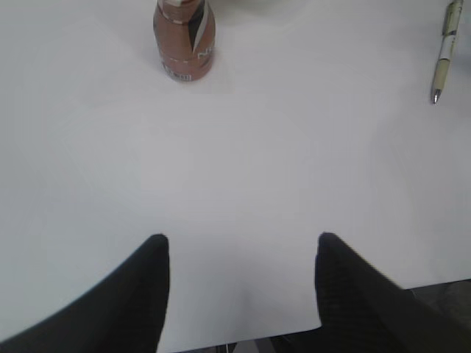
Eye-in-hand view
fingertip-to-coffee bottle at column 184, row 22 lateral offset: 2 in to the left.
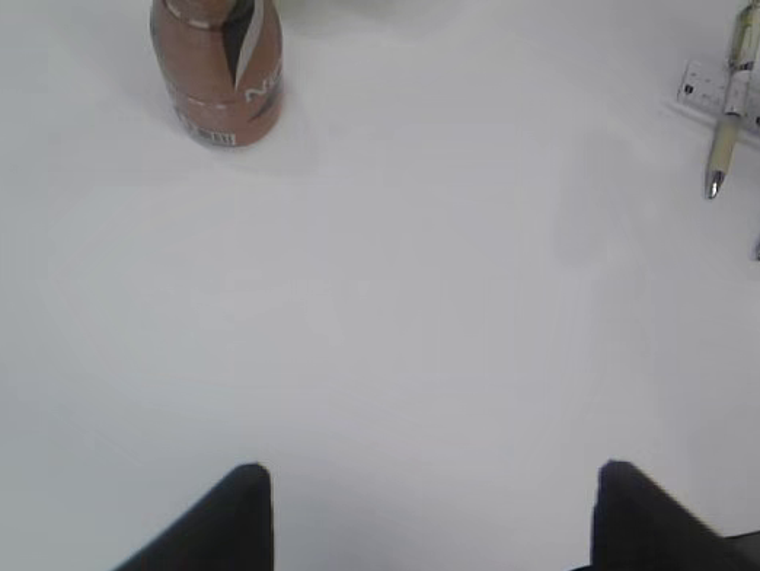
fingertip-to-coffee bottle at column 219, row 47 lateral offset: 3 in to the left.
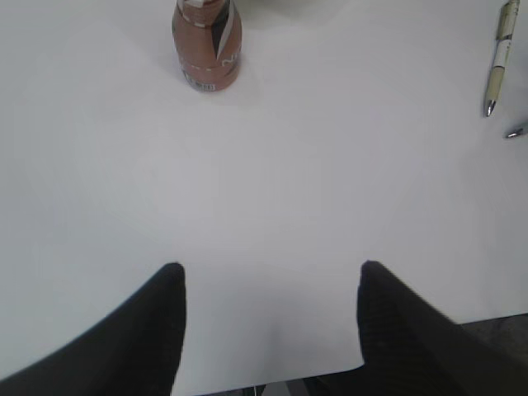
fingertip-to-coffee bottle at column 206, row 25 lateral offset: 2 in to the left.
